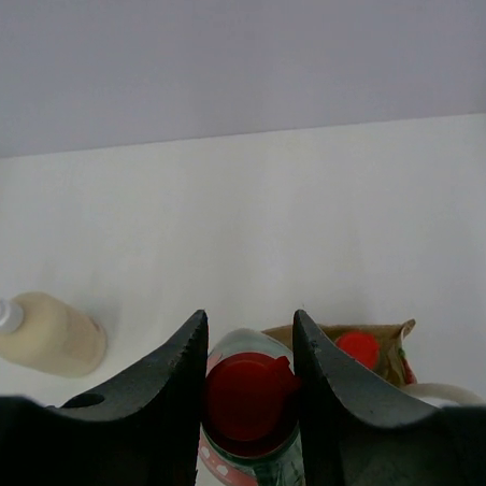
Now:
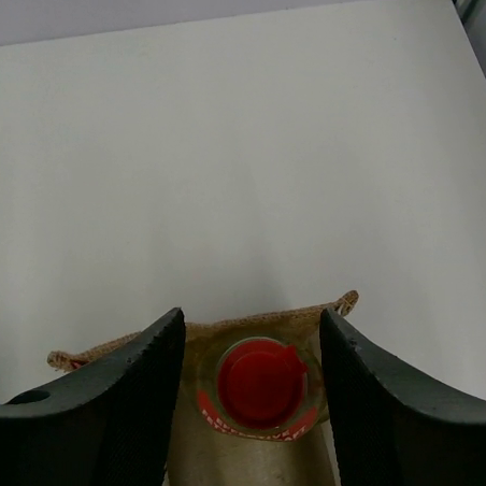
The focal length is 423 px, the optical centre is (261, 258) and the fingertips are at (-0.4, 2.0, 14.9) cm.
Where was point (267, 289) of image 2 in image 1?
[361, 308]
